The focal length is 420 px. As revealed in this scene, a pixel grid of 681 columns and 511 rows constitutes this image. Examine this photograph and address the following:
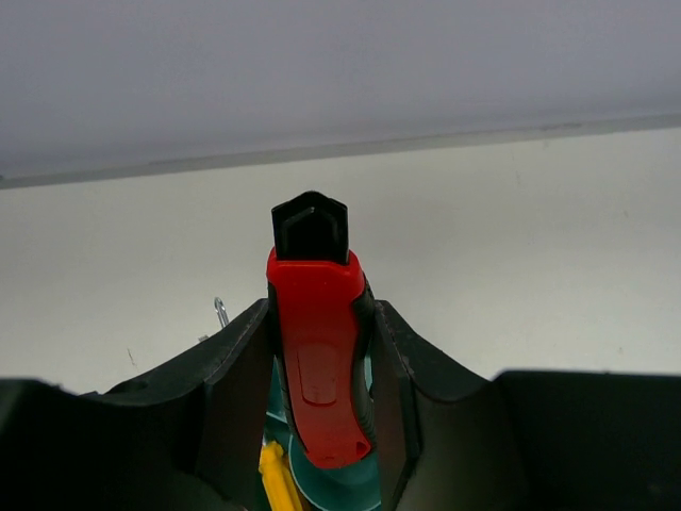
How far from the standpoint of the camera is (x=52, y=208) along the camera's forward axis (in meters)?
0.437

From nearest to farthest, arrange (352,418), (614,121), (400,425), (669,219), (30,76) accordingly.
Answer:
(400,425) → (352,418) → (30,76) → (669,219) → (614,121)

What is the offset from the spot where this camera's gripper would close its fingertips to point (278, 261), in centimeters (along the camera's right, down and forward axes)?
(-1.0, -1.7, -3.8)

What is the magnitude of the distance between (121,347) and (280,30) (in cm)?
30.3

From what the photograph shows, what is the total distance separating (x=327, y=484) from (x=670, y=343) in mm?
313

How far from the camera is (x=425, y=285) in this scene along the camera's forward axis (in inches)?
14.86

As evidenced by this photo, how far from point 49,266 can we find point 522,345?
0.455 metres

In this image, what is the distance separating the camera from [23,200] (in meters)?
0.443

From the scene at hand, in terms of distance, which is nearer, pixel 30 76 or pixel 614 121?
pixel 30 76

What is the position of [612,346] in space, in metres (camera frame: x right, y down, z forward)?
(0.233, 0.071, 0.346)

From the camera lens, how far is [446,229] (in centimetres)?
39.6

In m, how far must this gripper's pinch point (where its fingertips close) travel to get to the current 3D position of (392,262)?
0.245

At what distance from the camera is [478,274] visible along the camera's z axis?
14.86 inches

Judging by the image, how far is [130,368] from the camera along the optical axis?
0.368 metres

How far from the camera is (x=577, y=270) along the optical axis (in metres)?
0.372

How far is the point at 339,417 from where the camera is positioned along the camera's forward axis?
0.152 m

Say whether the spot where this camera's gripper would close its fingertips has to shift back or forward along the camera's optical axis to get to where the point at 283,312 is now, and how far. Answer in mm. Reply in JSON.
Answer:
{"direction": "back", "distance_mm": 30}

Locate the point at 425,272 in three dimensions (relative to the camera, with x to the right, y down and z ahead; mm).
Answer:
(82, 9, 382)

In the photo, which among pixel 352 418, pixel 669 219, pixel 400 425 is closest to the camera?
pixel 400 425

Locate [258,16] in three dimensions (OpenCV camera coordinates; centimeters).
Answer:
(-5.7, -18.1, 30.3)

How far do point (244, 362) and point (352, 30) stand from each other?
302 millimetres

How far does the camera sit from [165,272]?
0.401 m

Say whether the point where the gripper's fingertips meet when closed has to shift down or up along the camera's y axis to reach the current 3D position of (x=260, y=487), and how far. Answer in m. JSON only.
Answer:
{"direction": "down", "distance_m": 0.122}

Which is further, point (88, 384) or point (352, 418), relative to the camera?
point (88, 384)

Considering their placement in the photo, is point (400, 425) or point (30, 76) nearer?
point (400, 425)

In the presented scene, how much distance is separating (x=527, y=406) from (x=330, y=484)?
226 mm

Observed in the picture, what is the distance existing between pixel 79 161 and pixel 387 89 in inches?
13.12
